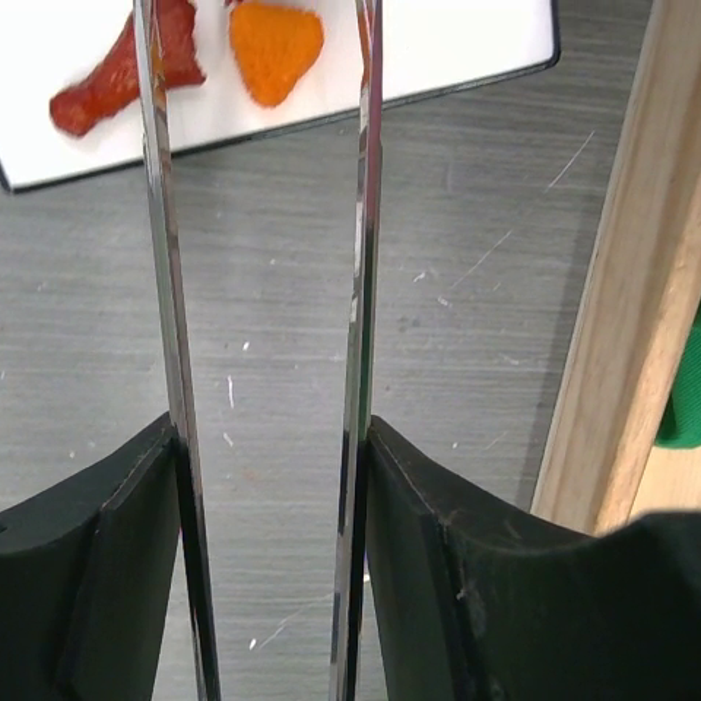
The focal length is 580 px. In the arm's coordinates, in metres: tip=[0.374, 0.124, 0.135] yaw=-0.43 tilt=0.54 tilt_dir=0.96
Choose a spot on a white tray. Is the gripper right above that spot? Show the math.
White tray: pixel (434, 44)
Going straight down, the gripper lands at: (248, 307)
Gap right in the picture ≈ 0.071 m
Gap up in the picture ≈ 0.105 m
Picture right, in the arm's axes = (cos(yaw), sin(yaw)) = (cos(-0.43), sin(-0.43)) = (0.909, -0.417)
Picture up, in the arm's axes = (-sin(yaw), cos(yaw)) = (0.417, 0.909)
Move = gap right × picture right + gap up × picture up = 0.071 × (0.909, -0.417) + 0.105 × (0.417, 0.909) = (0.108, 0.066) m
Goal = tip + move = (0.374, 0.124) + (0.108, 0.066) = (0.482, 0.190) m
Length of the move = √(0.108² + 0.066²) = 0.127 m
Lined up (within 0.02 m)? 0.127 ≥ 0.02, so no
